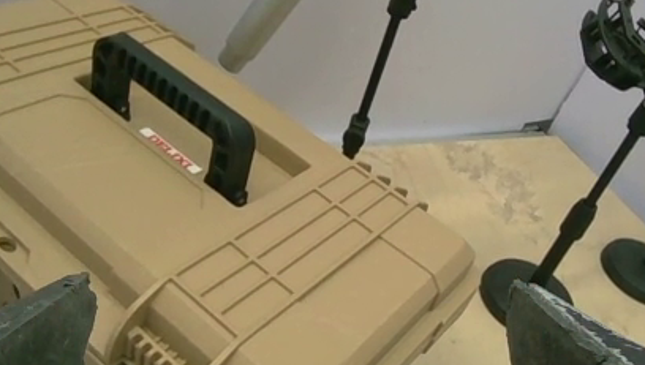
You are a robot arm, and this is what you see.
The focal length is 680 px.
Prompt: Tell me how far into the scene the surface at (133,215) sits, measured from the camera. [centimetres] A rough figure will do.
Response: ~40 cm.

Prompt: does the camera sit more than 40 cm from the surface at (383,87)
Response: Yes.

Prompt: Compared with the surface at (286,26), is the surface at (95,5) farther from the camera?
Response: No.

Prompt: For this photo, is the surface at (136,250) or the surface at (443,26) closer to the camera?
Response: The surface at (136,250).

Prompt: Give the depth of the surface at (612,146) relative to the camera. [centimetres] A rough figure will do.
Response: ~102 cm.

